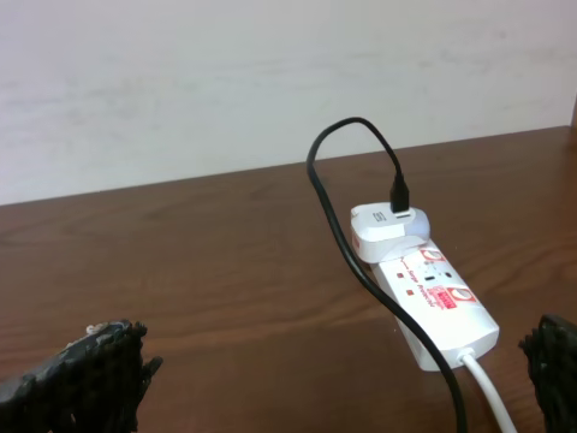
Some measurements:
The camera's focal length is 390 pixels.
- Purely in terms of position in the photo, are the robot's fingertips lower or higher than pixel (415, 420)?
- Higher.
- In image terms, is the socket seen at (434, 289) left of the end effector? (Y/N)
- N.
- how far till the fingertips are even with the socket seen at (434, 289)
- 191 millimeters.
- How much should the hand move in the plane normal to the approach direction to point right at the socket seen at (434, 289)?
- Right 86 millimeters, then down 115 millimeters.
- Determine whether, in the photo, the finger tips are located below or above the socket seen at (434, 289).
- Below.
